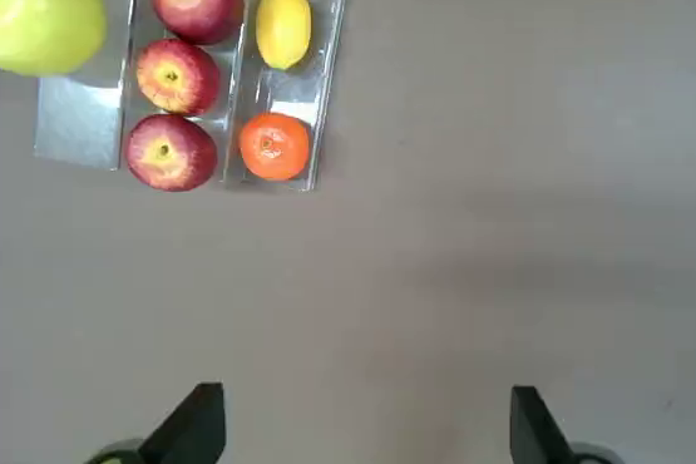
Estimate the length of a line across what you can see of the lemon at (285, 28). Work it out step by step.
Real size ≈ 5.6 cm
Edge pixels: (256, 28), (311, 28)
Size in pixels = 311 − 256 = 55 px
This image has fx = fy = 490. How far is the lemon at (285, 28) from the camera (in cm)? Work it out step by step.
Depth = focal length × real size / size in pixels = 490 × 5.6 / 55 = 49.9 cm
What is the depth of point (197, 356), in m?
0.646
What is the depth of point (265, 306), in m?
0.634
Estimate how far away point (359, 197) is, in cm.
61.0
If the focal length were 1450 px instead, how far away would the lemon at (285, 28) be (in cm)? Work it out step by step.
Depth = focal length × real size / size in pixels = 1450 × 5.6 / 55 = 147.6 cm
